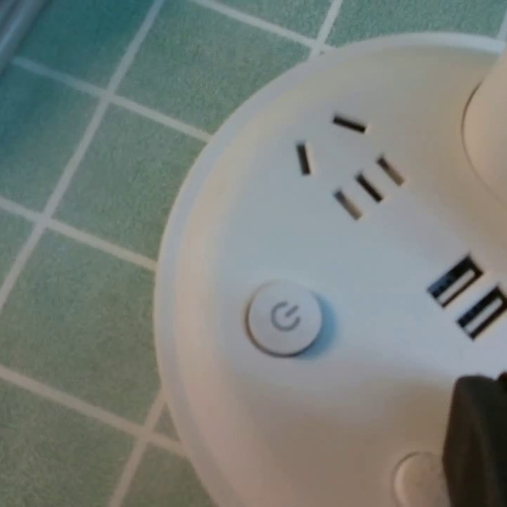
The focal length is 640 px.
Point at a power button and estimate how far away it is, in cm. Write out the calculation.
Pixel: (283, 312)
Endpoints: (247, 318), (321, 318)
Apparent size = 321 − 247 = 74 px
Physical size ≈ 1.5 cm
Depth = focal length × physical size ÷ apparent size = 640 × 1.5 ÷ 74 = 13.0 cm
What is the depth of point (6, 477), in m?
0.148
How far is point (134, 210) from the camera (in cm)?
16.5
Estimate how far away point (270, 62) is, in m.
0.176
